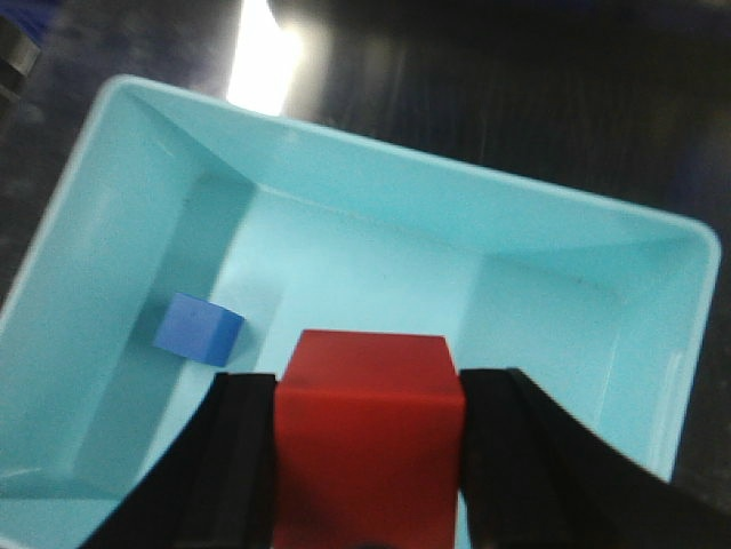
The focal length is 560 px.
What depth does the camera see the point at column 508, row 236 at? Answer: 312 millimeters
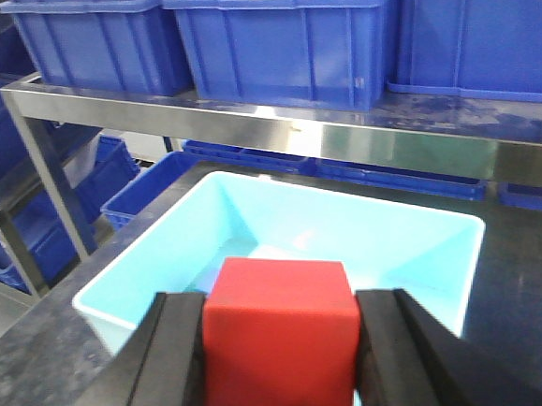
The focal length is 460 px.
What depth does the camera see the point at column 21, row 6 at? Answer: 817 millimeters
